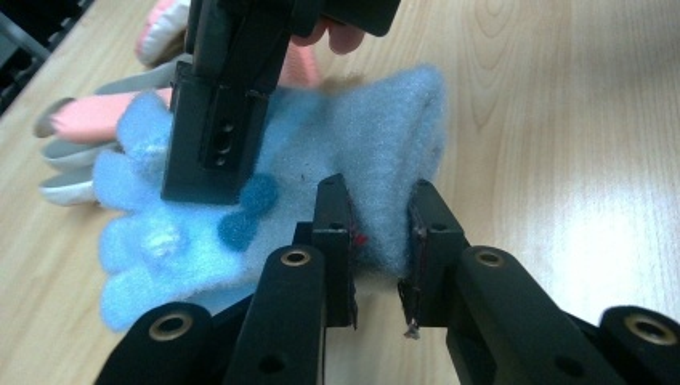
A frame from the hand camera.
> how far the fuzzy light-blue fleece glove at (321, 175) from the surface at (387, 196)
0.023m
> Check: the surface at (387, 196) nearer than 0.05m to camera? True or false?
False
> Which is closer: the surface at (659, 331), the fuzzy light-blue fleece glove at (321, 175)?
The surface at (659, 331)
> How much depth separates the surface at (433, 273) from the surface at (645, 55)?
0.120m
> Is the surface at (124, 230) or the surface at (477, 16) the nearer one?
The surface at (124, 230)
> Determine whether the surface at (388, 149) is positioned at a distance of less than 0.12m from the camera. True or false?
True
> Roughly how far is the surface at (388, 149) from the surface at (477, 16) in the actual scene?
0.212m
